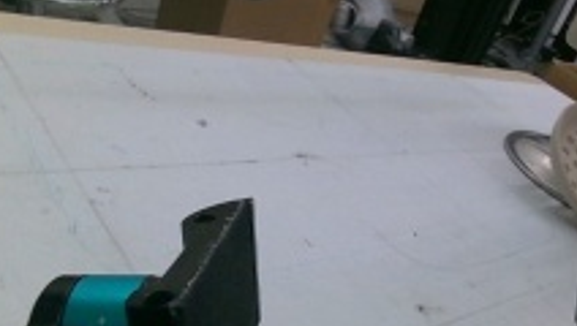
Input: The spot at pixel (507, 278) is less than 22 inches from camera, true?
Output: yes
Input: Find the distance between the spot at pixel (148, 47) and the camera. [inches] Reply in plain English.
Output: It's about 15 inches away.
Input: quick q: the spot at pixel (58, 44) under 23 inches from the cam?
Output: yes
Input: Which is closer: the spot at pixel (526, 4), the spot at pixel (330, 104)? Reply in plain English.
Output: That would be the spot at pixel (330, 104).
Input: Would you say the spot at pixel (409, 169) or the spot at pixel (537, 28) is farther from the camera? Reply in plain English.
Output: It would be the spot at pixel (537, 28).
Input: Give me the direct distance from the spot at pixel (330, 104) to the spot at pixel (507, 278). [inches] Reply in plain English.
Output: Roughly 7 inches in a straight line.
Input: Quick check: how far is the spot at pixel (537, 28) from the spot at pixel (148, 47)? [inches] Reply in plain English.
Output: 138 inches or so.
